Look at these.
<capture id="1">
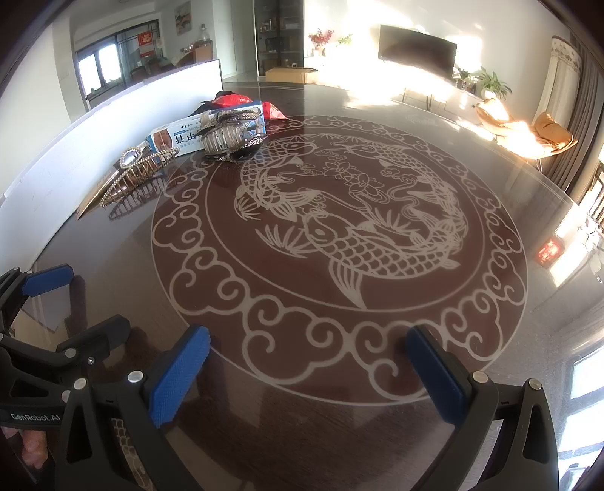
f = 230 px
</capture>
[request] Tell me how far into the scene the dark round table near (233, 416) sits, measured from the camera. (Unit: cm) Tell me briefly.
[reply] Depth: 8.8 centimetres.
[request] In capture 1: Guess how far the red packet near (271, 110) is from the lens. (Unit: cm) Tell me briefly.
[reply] 26.3 centimetres or so.
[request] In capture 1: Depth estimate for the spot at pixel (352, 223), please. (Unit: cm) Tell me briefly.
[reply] About 15.9 centimetres.
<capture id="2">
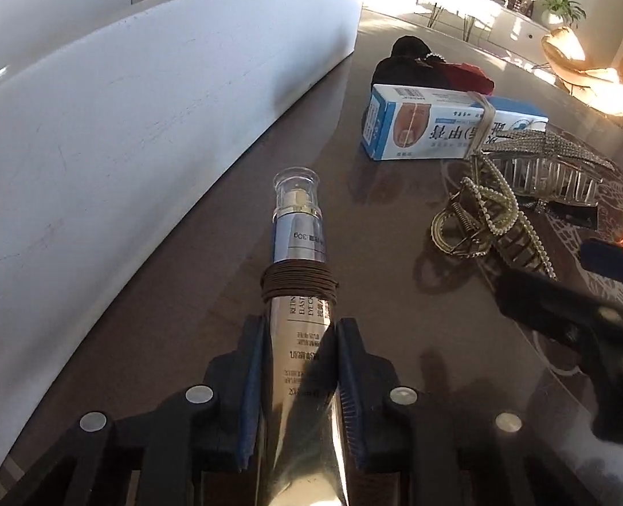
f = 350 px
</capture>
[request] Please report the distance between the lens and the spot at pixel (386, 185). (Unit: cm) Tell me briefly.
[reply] Estimated at 18.9 centimetres.
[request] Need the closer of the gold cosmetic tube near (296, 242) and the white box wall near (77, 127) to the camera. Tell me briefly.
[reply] the white box wall
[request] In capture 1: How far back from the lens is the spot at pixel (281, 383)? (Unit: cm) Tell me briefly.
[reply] I'd estimate 9.9 centimetres.
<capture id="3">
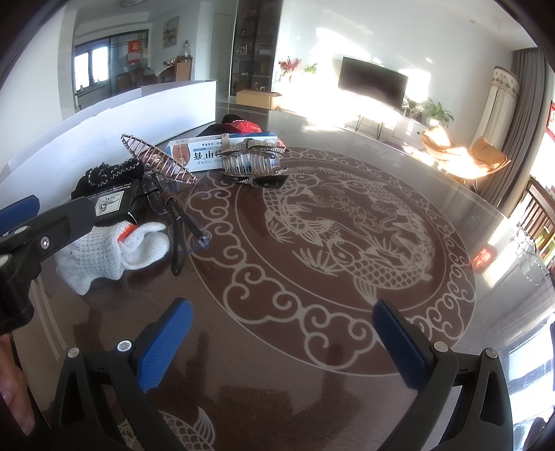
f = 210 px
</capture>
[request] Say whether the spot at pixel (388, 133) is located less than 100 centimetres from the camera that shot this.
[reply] no
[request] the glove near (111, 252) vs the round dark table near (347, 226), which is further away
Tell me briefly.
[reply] The more distant is the round dark table.
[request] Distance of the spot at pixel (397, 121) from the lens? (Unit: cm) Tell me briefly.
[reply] It's about 203.7 centimetres away.
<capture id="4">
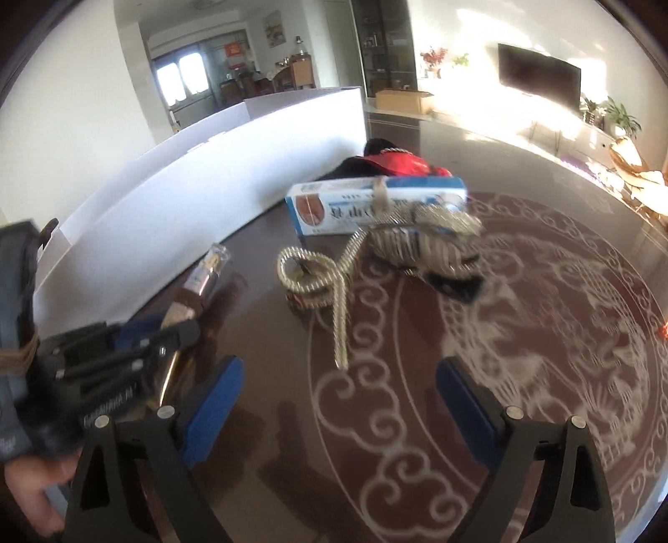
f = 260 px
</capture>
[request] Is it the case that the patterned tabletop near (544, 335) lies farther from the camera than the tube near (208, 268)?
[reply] no
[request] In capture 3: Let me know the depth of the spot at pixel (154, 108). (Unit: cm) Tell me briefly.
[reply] About 26.2 centimetres.
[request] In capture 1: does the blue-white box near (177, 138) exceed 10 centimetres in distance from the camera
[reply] yes
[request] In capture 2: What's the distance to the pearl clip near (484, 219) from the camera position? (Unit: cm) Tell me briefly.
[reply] About 15.4 centimetres.
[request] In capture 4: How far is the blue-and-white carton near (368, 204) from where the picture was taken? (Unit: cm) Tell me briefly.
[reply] I'd say 18.4 centimetres.
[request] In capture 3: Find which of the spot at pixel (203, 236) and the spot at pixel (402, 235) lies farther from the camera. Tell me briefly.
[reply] The spot at pixel (402, 235), by depth.
